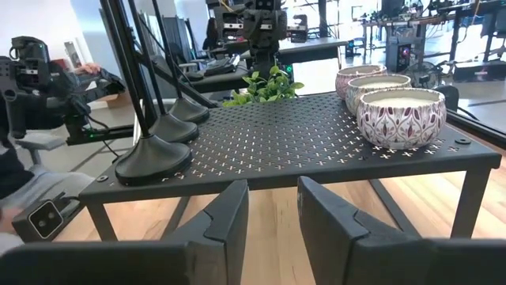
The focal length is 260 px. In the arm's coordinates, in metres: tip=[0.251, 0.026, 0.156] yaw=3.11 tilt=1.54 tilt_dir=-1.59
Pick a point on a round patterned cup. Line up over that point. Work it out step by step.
Round patterned cup: at (401, 113)
Going straight down, the gripper lands at: (283, 252)
Gap right in the image ≈ 0.096 m
Gap up in the image ≈ 0.082 m
Image right, in the arm's axes = (cos(yaw), sin(yaw)) = (cos(3.11), sin(3.11)) = (-1.000, 0.032)
Image up, in the arm's axes = (-sin(yaw), cos(yaw)) = (-0.032, -1.000)
Move = gap right × image right + gap up × image up = 0.096 × (-1.000, 0.032) + 0.082 × (-0.032, -1.000) = (-0.099, -0.079) m
Target = tip + move = (0.251, 0.026) + (-0.099, -0.079) = (0.152, -0.053) m
Distance to move = √((-0.099)² + (-0.079)²) = 0.127 m
Lined up before the move (within 0.02 m)? 0.127 ≥ 0.02, so no
